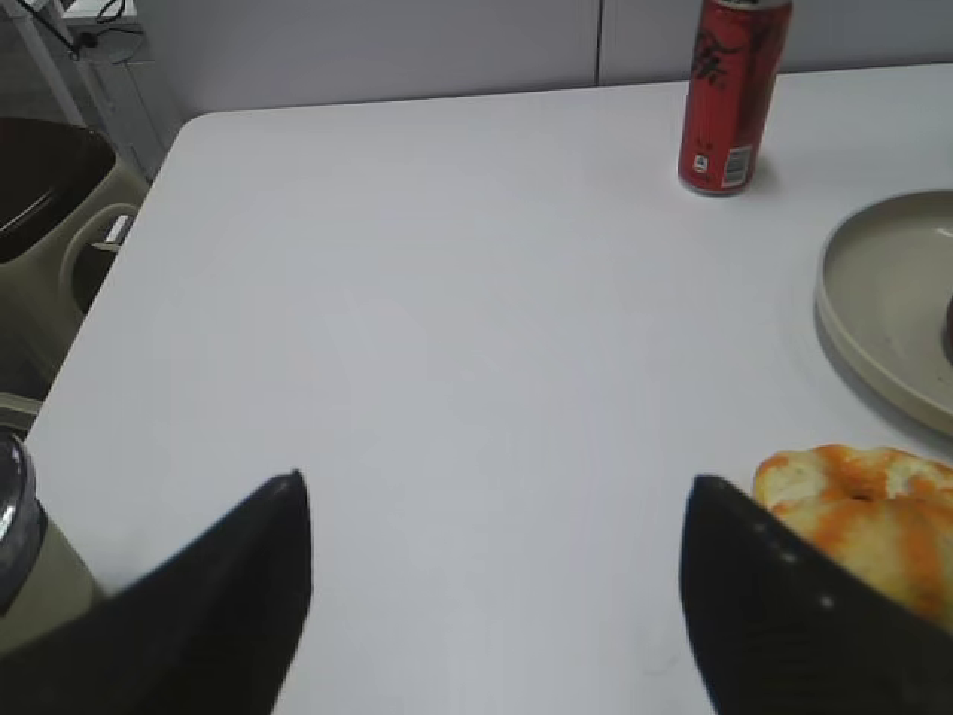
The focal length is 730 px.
The along-axis distance from the fingertips to the plate near (885,283) works out to 331 millimetres.
For the fingers to line up with the plate near (885,283), the hand should shift 242 millimetres right.
